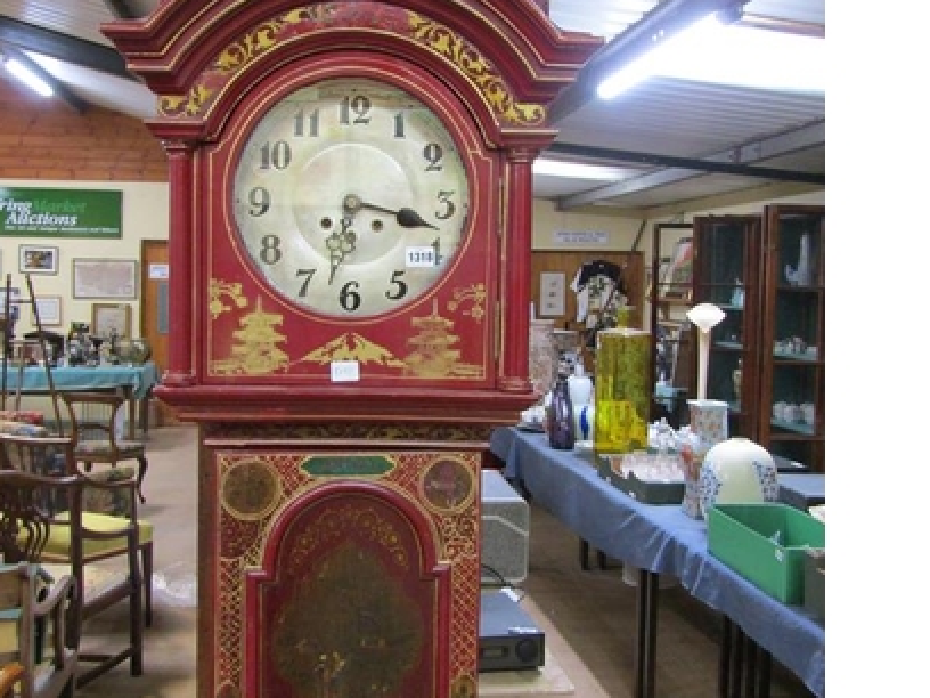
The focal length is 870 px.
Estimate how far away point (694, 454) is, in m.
2.688
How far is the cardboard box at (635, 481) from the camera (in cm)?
282.0
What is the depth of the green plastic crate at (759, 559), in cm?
223.7
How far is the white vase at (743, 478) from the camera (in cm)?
244.7
